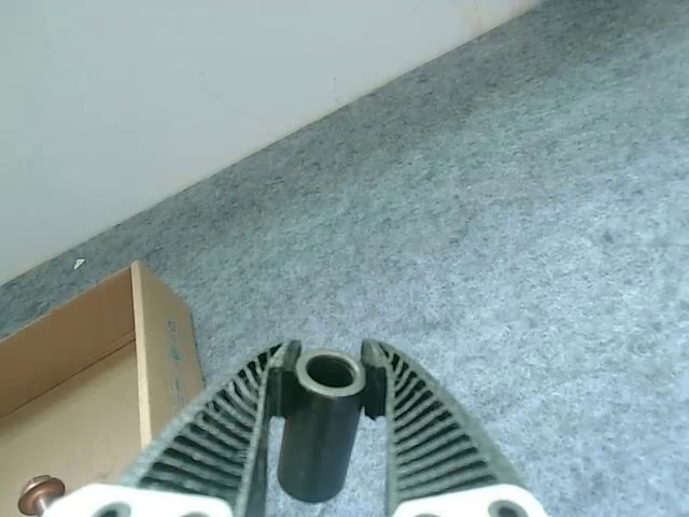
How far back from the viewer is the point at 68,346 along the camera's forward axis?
0.982 feet

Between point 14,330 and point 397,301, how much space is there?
324 millimetres

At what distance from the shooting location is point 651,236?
234 mm

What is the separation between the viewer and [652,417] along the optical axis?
7.22 inches

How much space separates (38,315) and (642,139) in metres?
0.448

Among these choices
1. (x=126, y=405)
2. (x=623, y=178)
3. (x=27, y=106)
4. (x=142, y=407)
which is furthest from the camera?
(x=27, y=106)

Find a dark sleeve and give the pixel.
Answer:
[319,441]

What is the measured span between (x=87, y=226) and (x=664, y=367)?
0.444 metres

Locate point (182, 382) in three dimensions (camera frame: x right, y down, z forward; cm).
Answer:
(-9.1, 6.5, 25.4)

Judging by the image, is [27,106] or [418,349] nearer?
[418,349]

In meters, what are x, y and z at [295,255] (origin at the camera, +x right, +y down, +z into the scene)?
(-0.041, -0.002, 0.321)

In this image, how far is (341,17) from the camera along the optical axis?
38.6 centimetres

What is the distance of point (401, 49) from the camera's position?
1.357 ft

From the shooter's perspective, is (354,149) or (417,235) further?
(354,149)

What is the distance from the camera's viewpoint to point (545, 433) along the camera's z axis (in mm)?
194

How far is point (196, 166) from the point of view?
430mm

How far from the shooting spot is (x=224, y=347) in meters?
0.290

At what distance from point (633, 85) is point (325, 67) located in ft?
0.754
